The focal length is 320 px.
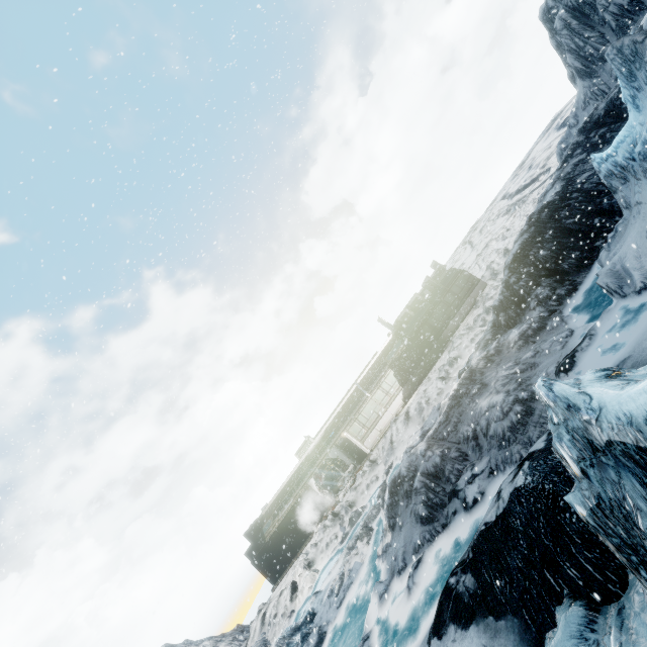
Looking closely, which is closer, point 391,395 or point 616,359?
point 616,359

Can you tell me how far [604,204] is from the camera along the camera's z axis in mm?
15016

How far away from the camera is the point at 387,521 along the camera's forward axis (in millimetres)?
13930

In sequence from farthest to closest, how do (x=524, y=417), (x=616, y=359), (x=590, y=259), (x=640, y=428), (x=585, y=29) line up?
(x=585, y=29), (x=590, y=259), (x=524, y=417), (x=616, y=359), (x=640, y=428)

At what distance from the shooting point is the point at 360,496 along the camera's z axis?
77.7ft

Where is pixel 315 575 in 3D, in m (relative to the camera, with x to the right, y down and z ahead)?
(-0.50, 16.78, 21.52)

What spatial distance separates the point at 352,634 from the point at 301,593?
426 inches

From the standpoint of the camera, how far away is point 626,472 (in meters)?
2.31

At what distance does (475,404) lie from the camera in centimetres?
1265

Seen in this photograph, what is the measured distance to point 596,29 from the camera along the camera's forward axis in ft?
74.8

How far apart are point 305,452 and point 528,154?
61.0 m

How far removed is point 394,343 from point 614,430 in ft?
97.3

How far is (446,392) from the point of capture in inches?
867

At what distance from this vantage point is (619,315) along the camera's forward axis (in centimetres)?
980

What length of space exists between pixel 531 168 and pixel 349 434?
149 ft

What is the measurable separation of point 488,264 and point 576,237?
17.3m

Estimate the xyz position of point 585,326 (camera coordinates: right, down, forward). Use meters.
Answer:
(8.86, 0.09, 10.93)

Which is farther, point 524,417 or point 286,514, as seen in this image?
point 286,514

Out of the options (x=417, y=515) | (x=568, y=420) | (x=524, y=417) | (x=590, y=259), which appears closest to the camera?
(x=568, y=420)

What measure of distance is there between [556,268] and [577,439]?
624 inches

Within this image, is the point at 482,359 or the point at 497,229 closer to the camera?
the point at 482,359

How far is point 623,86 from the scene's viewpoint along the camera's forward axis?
374 inches

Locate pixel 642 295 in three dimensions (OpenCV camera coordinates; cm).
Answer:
(904, -79, 917)
